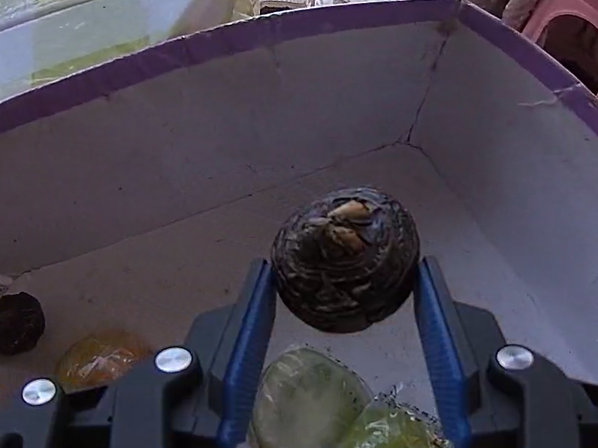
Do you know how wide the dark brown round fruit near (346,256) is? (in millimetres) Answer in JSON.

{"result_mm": 37}

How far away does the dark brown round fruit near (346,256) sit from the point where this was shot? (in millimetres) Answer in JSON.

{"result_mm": 109}

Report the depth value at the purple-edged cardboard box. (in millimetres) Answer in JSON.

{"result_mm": 211}

